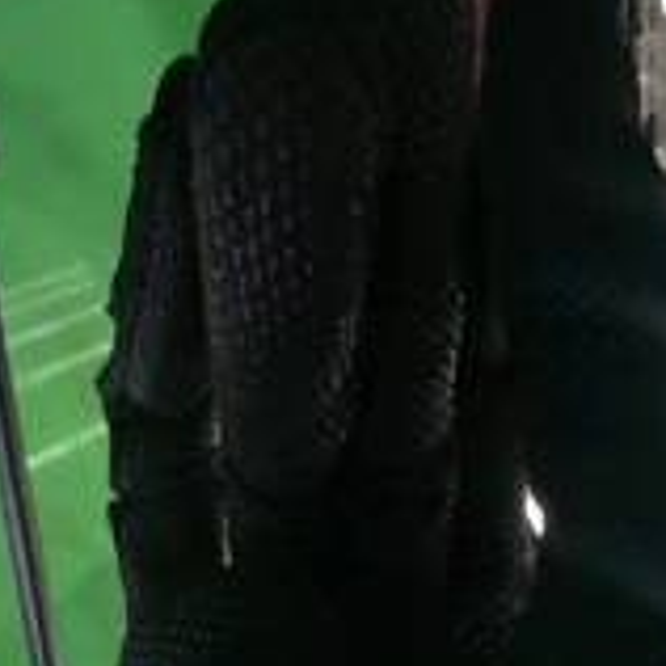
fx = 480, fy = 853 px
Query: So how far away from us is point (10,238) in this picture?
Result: 100.4 centimeters.
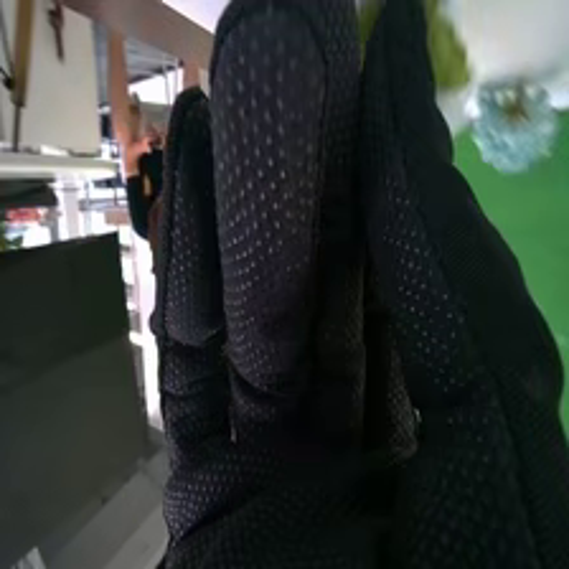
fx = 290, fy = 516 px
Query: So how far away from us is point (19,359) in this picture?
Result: 58.4 centimeters.
